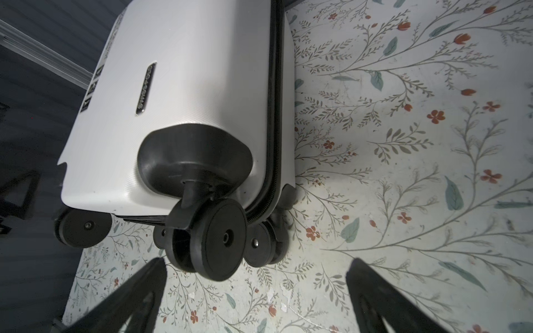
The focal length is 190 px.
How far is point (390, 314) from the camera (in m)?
0.065
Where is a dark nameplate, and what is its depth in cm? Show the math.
Pixel: (146, 87)
Endpoints: (139, 114), (152, 62)
Size in the image = sqrt((152 - 139)^2 + (114 - 62)^2) = 54 px
True size: about 5.4 cm
Distance = focal length * true size / size in the image = 190 * 5.4 / 54 = 19.0 cm
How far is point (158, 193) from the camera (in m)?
0.163
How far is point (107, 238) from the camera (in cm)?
54.5
